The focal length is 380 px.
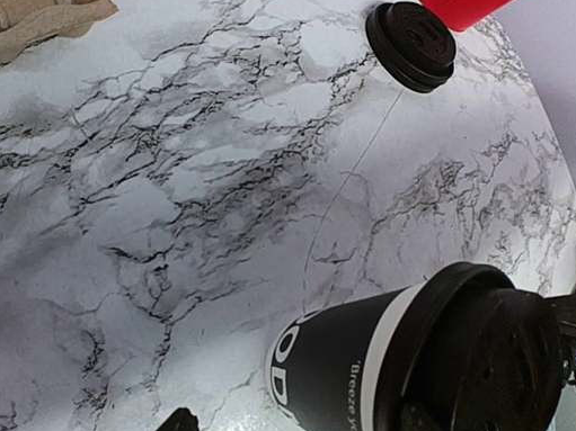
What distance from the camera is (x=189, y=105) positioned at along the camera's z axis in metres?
0.20

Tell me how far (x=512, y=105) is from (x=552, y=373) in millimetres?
401

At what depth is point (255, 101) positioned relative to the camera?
0.22m

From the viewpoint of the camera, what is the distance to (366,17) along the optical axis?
29.8 centimetres

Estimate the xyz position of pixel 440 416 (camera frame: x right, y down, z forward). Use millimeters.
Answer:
(39, 51, 82)

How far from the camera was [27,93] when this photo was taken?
0.520 feet

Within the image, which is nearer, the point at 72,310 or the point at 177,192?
the point at 72,310

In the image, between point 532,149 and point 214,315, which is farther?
point 532,149

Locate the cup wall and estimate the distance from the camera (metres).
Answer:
(354, 373), 0.104 metres

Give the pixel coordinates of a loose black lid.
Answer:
[410,45]

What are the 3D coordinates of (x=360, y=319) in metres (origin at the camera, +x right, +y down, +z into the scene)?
(0.023, 0.033, 0.118)

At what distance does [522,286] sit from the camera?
1.063ft

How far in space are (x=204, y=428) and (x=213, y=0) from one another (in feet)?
0.84

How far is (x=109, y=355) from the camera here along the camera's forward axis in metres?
0.15

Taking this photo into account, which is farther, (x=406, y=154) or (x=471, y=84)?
(x=471, y=84)

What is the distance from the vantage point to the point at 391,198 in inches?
10.16

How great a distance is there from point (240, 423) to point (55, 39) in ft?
0.76

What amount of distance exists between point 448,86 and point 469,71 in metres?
0.06

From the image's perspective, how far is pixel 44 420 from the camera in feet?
0.43
